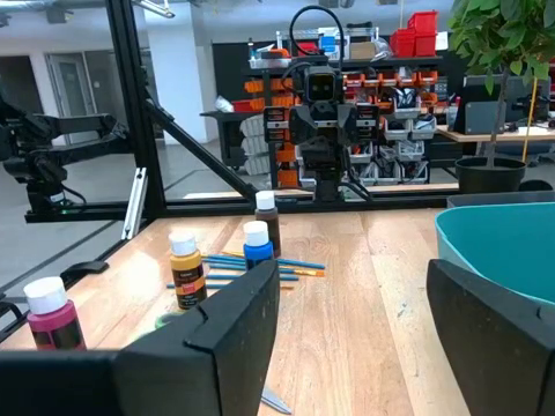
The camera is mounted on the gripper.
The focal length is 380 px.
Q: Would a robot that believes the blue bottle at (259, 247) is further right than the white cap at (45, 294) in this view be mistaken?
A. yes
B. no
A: B
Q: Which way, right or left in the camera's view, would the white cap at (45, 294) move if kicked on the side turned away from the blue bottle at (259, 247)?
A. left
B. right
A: B
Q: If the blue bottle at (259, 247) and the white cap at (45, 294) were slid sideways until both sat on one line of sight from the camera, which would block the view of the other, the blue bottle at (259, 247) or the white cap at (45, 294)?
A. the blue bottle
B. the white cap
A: B
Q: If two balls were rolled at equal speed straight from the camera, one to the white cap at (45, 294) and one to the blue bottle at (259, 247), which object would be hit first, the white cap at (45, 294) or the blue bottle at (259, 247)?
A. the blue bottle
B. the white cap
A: B
